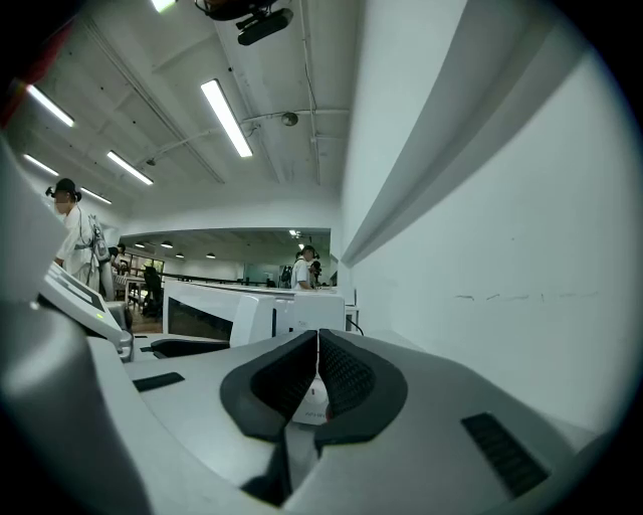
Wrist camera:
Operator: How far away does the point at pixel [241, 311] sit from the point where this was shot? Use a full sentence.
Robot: The point at pixel [241, 311] appears at a camera distance of 0.5 ft.
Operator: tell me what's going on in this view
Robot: it's a wide fisheye view of a big white indoor space, with black gripper fingers up close at the bottom. white machine-like equipment sits just beyond them, and a few people are in the background. a plain white wall fills the right side.
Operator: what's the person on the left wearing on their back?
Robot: there's a backpack on their back.
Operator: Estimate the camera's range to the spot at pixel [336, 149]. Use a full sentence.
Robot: The estimated depth of the spot at pixel [336, 149] from the camera is 6.8 ft.
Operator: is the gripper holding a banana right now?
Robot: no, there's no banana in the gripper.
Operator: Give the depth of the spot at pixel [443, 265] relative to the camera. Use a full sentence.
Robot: The camera is separated from the spot at pixel [443, 265] by 1.5 ft.
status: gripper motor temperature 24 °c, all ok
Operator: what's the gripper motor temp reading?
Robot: the gripper motor is at 24 °c.
